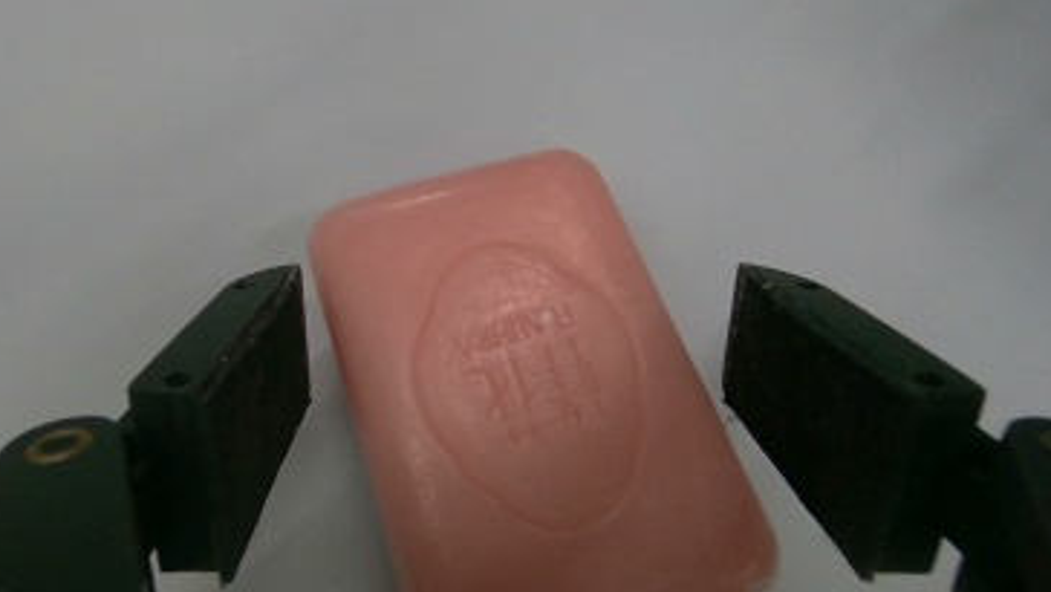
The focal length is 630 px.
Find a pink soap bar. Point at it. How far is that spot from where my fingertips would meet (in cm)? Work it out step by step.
Where the fingertips would meet: pixel (504, 310), depth ≈ 11.4 cm
Pink soap bar: pixel (564, 489), depth ≈ 8.5 cm
Forward = object depth - fingertip depth = 8.5 - 11.4 = -2.9 cm
Right of the fingertips ≈ 0.6 cm
Down from the fingertips ≈ 2.3 cm
Straight-line distance = √(forward² + right² + down²) = √((-2.9)² + 0.6² + 2.3²) = 3.7 cm
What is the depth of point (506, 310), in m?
0.10
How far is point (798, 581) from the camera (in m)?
0.11
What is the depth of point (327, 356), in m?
0.12
